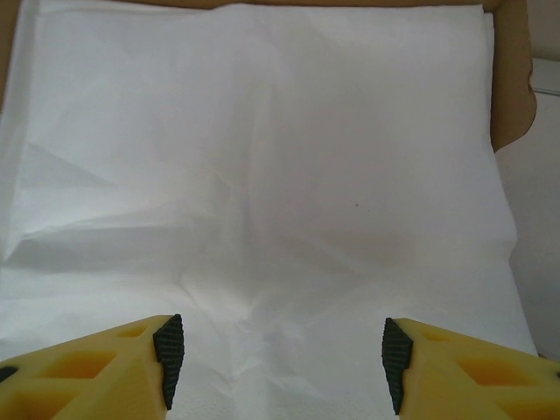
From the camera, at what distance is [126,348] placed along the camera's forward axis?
7.1 centimetres

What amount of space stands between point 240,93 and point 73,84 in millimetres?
71

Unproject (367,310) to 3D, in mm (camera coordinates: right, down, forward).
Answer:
(34, 37, 128)

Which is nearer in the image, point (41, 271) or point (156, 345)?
point (156, 345)

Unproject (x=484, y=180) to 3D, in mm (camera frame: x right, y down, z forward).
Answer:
(83, -12, 138)

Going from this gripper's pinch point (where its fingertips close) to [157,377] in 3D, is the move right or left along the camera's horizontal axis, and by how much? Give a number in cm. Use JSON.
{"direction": "left", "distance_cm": 2.9}

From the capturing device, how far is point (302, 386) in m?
0.121

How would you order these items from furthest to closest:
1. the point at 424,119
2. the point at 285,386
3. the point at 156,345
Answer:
1. the point at 424,119
2. the point at 285,386
3. the point at 156,345

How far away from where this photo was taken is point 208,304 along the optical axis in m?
0.129

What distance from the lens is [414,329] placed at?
8.1 centimetres

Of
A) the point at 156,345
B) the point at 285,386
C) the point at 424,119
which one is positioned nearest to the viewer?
the point at 156,345

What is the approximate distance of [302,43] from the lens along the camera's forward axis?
146 mm

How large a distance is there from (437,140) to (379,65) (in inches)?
1.58

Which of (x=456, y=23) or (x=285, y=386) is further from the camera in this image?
(x=456, y=23)

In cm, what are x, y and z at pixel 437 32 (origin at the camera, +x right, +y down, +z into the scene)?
(6.8, -7.6, 14.6)

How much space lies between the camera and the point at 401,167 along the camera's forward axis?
14.0 centimetres

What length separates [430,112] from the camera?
5.65 inches

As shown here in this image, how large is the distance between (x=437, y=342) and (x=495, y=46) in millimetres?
135

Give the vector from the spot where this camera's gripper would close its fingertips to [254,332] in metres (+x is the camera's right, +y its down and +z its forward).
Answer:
(-0.010, 0.012, 0.033)

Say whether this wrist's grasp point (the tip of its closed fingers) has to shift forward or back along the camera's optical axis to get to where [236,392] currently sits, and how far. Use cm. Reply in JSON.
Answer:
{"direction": "forward", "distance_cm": 2.8}

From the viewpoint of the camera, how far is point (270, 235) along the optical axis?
0.135 metres

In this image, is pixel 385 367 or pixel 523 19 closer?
pixel 385 367

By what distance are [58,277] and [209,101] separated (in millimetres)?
91

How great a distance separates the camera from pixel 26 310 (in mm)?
127

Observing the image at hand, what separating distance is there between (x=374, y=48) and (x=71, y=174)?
137 millimetres

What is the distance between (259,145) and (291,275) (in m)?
0.054

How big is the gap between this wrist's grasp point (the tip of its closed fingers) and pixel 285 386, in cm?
4.0
